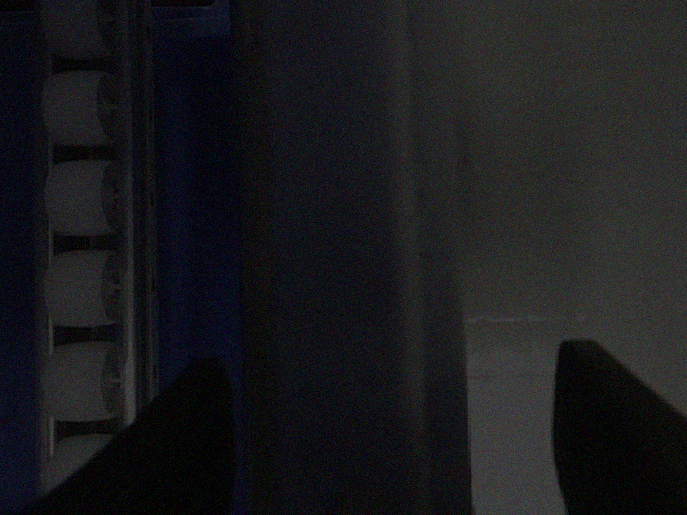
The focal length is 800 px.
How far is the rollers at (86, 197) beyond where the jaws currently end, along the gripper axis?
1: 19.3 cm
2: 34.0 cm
1
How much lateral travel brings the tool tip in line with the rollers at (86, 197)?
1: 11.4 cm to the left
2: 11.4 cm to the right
1
